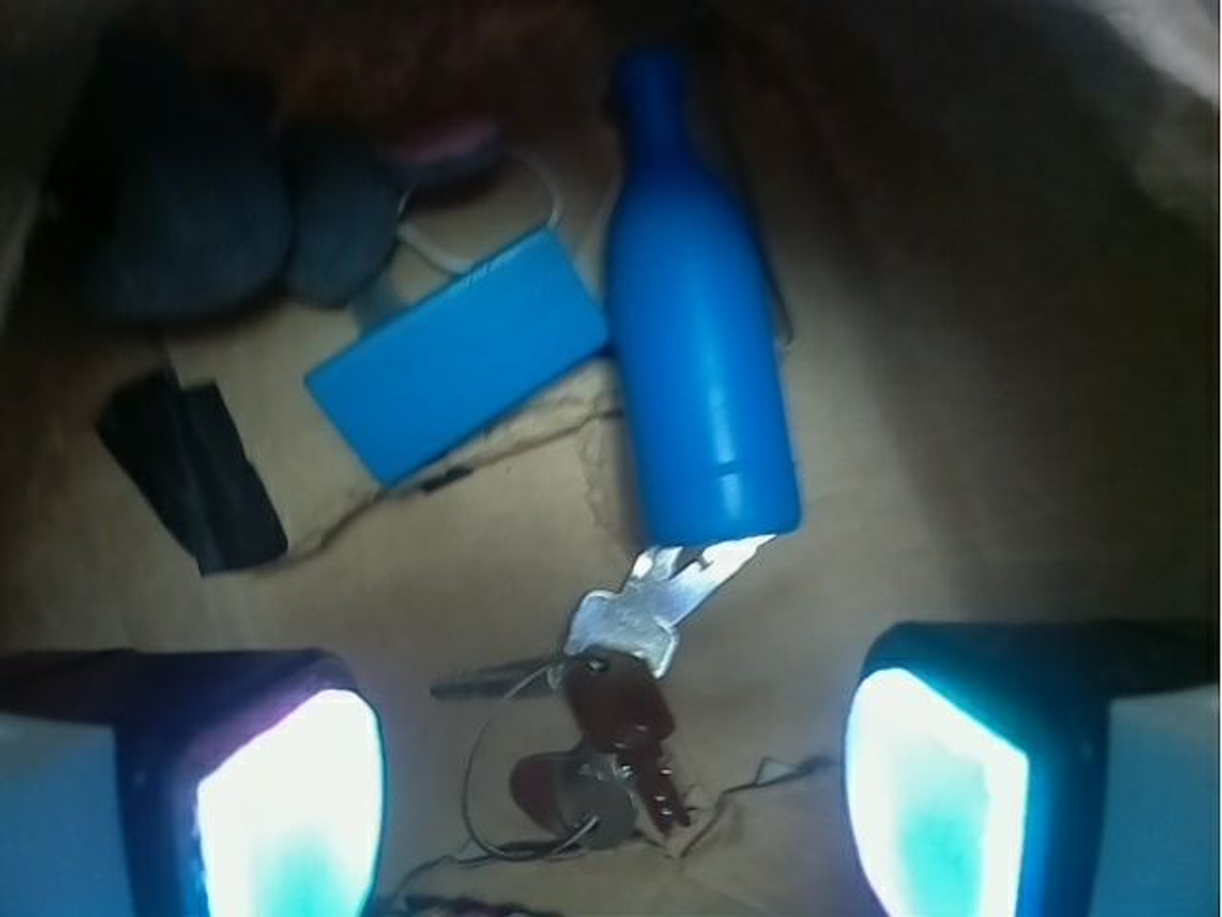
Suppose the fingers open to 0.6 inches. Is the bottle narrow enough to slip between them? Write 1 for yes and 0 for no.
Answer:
0
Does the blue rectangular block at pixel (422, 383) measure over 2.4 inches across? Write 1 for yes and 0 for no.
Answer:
0
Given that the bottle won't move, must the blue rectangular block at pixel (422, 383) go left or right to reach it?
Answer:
Right
